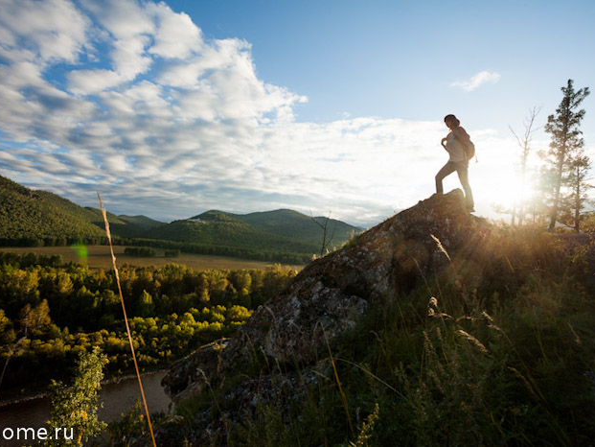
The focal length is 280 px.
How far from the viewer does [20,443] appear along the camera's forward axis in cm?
3392

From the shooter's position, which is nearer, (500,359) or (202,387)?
(500,359)

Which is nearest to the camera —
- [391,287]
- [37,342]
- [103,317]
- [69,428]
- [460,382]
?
[460,382]

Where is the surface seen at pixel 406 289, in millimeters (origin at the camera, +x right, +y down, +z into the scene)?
(2566, 1549, 6610)

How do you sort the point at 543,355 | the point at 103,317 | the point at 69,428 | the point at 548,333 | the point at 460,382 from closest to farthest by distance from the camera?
1. the point at 460,382
2. the point at 543,355
3. the point at 548,333
4. the point at 69,428
5. the point at 103,317

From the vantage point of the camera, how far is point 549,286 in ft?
16.2

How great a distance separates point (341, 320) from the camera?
5.79m

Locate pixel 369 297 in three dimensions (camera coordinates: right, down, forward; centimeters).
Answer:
(163, 169, 638)

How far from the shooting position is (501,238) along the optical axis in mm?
6995

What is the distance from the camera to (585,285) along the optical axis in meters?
5.16

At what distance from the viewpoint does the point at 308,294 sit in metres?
6.79

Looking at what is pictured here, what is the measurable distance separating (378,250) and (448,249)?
179 cm

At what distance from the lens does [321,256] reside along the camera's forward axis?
28.3 ft

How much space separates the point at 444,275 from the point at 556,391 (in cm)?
379

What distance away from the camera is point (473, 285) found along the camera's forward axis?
18.5ft

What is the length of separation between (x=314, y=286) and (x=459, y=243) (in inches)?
155

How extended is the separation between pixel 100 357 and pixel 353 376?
31848mm

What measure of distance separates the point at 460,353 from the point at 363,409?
1.33m

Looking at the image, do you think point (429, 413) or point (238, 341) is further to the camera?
point (238, 341)

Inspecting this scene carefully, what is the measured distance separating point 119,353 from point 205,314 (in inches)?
753

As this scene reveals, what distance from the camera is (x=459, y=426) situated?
2.12 meters

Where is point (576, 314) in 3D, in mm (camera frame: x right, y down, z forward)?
(4026, 1313, 4046)
